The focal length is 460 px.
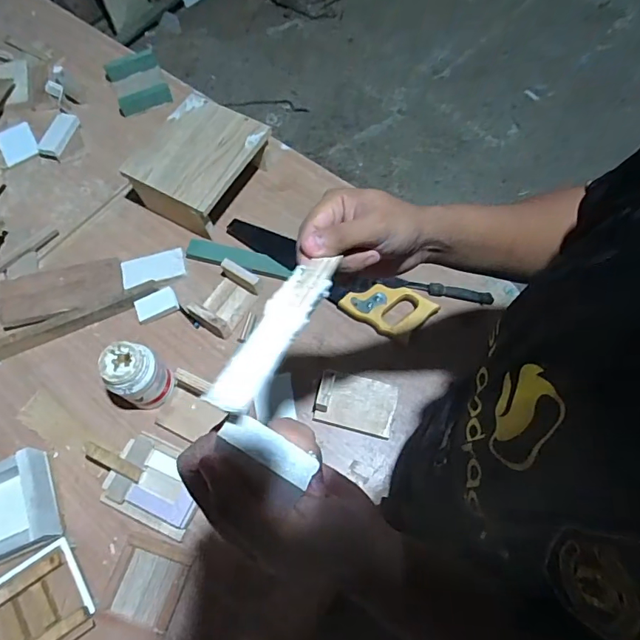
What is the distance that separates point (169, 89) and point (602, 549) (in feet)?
3.735

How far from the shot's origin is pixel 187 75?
2134mm

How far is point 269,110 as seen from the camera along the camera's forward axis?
2050 millimetres

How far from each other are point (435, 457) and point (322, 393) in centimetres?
25.3

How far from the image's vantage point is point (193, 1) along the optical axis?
2271 millimetres

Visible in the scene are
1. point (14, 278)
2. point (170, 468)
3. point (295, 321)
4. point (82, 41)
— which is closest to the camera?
point (295, 321)

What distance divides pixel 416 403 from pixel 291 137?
1.529 meters

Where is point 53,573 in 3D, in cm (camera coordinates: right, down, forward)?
(-36.3, 34.6, 63.3)

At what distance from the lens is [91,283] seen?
0.843 m

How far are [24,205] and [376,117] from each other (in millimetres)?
1494

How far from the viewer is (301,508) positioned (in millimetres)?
245

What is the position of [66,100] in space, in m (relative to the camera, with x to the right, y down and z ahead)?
(-0.564, -0.488, 1.032)

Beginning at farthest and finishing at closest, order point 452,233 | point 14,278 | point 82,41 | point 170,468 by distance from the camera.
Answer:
point 82,41 → point 14,278 → point 170,468 → point 452,233

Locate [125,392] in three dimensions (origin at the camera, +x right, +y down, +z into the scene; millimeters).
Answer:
(-284, 106, 678)

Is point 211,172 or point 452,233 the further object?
point 211,172

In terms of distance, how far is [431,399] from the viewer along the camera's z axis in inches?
29.65

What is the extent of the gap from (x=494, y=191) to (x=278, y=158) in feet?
3.926

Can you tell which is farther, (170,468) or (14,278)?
(14,278)

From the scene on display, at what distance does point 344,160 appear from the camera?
189.4cm

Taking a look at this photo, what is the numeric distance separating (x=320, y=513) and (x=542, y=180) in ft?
6.524

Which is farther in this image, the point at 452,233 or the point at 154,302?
the point at 154,302

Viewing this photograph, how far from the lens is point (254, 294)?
2.749 ft

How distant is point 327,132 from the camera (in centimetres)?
195.8
